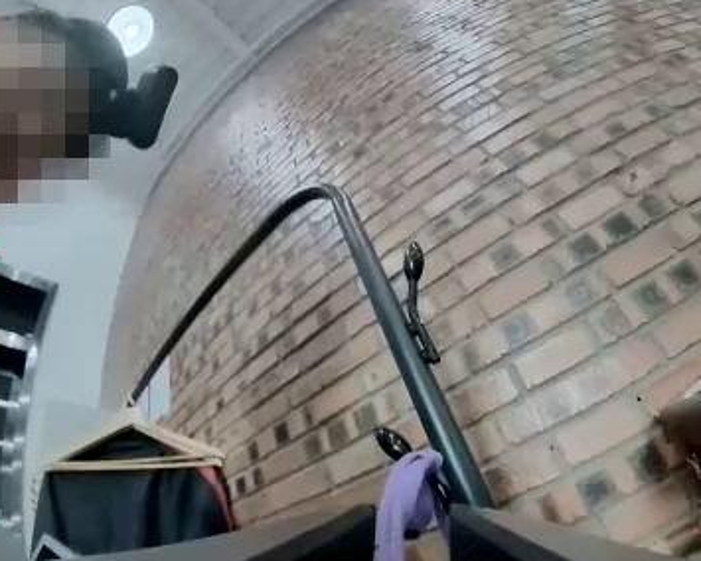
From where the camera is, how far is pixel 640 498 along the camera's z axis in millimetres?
191

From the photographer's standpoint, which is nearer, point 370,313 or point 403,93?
point 370,313

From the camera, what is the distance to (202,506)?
0.564 m

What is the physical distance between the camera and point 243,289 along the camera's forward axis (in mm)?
953

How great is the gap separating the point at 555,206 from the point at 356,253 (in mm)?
383

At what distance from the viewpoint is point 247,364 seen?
2.567 ft

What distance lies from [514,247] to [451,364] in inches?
9.04

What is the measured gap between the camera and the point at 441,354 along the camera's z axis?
0.461m

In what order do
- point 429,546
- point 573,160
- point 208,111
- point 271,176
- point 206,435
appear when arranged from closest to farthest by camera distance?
1. point 429,546
2. point 573,160
3. point 206,435
4. point 271,176
5. point 208,111

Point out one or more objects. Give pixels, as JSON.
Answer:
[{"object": "wooden hanger", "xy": [135, 419]}]

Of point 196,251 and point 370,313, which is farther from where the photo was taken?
point 196,251

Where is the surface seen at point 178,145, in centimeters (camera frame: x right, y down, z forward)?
(-214.9, -173.8, 364.6)

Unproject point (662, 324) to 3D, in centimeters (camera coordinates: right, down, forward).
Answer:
(42.2, 3.4, 27.3)

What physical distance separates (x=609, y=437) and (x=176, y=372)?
129.1 cm

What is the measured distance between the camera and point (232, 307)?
957 mm

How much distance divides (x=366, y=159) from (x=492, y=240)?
19.33 inches

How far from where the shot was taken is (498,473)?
1.048 feet

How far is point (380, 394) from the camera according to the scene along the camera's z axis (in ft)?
1.630
